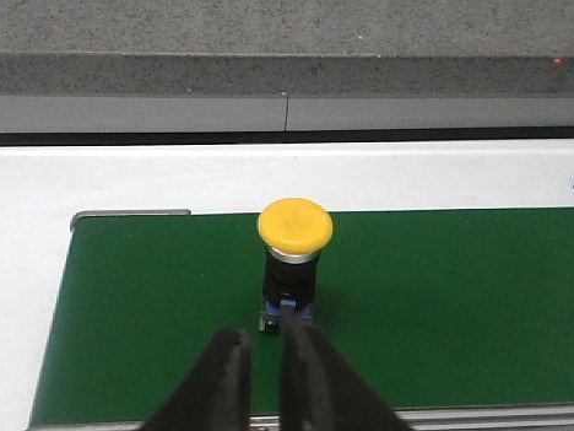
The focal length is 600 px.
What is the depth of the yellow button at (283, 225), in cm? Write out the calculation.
Actual size ~ 3.6 cm
Opposite edges: (258, 225), (331, 225)
Size in pixels = 331 - 258 = 73 px
Distance from the camera = focal length * actual size / size in pixels = 600 * 3.6 / 73 = 29.6 cm
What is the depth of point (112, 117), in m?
0.56
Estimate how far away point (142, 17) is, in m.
0.55
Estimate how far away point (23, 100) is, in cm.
53.9
